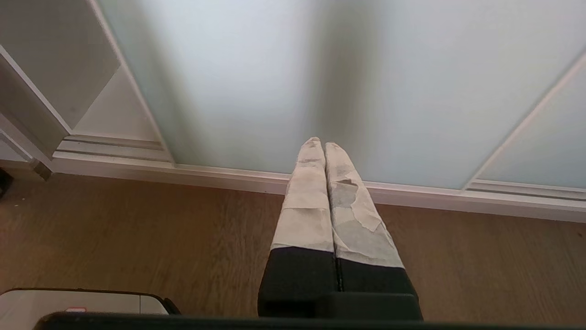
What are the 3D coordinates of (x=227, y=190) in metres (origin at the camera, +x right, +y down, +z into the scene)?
(-0.187, 0.072, 0.863)

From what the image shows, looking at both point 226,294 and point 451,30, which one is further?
point 226,294

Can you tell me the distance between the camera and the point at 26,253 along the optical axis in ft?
2.435

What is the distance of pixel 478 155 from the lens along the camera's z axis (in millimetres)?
698

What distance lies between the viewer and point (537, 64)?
0.499 metres

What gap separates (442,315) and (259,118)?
0.636 meters

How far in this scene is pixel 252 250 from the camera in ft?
2.505

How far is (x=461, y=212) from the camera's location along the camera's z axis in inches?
33.95

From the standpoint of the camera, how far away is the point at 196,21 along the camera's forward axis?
18.97 inches

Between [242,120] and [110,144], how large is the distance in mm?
466

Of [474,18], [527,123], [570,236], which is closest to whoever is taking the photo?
[474,18]

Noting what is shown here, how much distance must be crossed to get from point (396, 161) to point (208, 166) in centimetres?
50.1

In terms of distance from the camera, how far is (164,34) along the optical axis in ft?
1.663

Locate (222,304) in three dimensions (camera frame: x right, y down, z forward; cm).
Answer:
(-16.3, 32.2, 68.8)

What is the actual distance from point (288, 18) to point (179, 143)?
1.424 ft

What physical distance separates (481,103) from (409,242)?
407mm

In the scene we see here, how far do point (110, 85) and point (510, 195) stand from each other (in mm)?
1296

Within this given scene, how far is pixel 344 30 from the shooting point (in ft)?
1.553

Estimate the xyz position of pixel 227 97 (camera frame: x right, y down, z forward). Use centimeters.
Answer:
(-13.4, -14.2, 61.0)

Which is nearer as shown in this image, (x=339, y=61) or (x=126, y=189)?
(x=339, y=61)

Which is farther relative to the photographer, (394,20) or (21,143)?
(21,143)

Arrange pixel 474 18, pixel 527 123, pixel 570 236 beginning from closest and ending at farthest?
pixel 474 18 < pixel 527 123 < pixel 570 236

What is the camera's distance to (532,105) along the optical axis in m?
0.569
